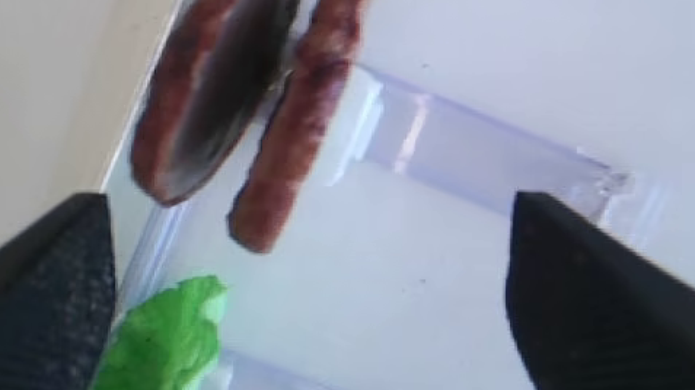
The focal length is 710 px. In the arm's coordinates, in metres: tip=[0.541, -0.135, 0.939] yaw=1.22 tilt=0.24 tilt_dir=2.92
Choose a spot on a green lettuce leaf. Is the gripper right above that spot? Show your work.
Green lettuce leaf: pixel (158, 360)
Where the gripper would land: (316, 159)
Error right in the image ≈ -0.059 m
Error up in the image ≈ -0.095 m
Image right, in the arm's axes = (cos(yaw), sin(yaw)) = (cos(1.22), sin(1.22)) = (0.344, 0.939)
Image up, in the arm's axes = (-sin(yaw), cos(yaw)) = (-0.939, 0.344)
Move = error right × image right + error up × image up = -0.059 × (0.344, 0.939) + (-0.095) × (-0.939, 0.344) = (0.069, -0.088) m
Target = tip + move = (0.541, -0.135) + (0.069, -0.088) = (0.610, -0.223) m
Length of the move = √(0.069² + (-0.088)²) = 0.112 m
Lined up (within 0.02 m)? 0.112 ≥ 0.02, so no
